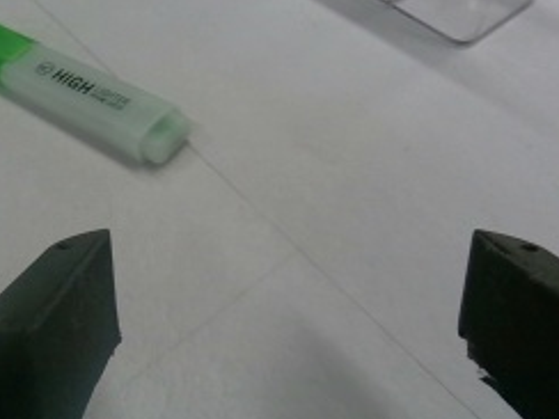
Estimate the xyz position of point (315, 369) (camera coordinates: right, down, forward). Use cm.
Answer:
(1.0, 4.6, 14.2)

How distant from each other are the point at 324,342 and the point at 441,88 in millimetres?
120

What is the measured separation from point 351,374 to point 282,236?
0.162 ft

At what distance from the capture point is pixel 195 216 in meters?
0.17

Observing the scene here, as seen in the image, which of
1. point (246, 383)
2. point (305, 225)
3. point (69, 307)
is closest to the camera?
point (69, 307)

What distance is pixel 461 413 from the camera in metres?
0.14

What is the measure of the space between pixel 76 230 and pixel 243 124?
7.4 centimetres

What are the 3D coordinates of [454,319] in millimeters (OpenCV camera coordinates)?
(53, 33, 153)

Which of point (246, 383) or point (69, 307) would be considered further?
point (246, 383)

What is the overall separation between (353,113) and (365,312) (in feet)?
0.27

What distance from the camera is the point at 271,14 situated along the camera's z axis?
9.23 inches

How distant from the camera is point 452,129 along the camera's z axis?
197 mm

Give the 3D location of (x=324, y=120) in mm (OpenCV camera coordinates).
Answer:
(17, -34, 197)

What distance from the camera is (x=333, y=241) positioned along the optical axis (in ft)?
0.55

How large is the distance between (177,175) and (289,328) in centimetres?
7.0

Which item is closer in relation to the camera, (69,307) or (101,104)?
(69,307)

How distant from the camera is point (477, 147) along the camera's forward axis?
0.19 metres

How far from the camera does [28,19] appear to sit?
230mm

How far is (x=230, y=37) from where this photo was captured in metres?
0.23

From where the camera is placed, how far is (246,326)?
148 mm

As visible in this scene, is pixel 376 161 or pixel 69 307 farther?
pixel 376 161

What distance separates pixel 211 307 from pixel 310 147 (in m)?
0.07

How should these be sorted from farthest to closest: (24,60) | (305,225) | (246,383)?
(24,60) → (305,225) → (246,383)
